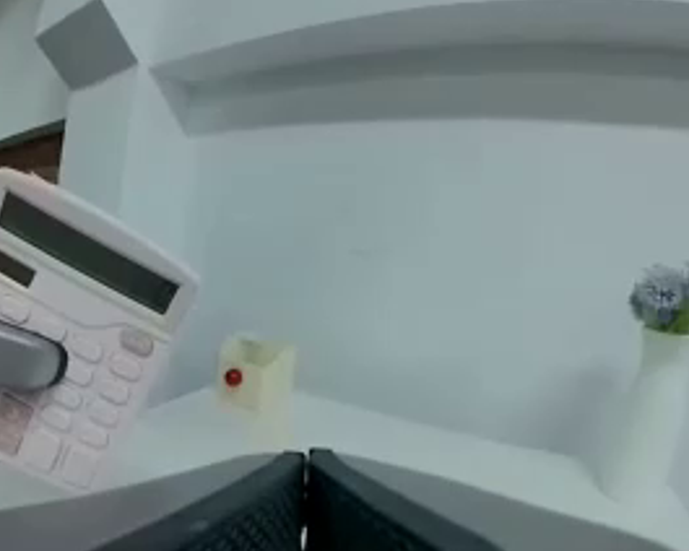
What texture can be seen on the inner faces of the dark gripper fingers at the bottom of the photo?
They have a fine, mesh-like or bumpy grid texture.

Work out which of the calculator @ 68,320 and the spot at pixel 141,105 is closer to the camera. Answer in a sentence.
Out of the calculator @ 68,320 and the spot at pixel 141,105, closest to the camera is the calculator @ 68,320.

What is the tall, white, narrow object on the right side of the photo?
It is a white vase holding flowers.

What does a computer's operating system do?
It manages the computer's hardware and lets other programs run on it.

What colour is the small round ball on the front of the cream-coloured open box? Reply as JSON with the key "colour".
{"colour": "red"}

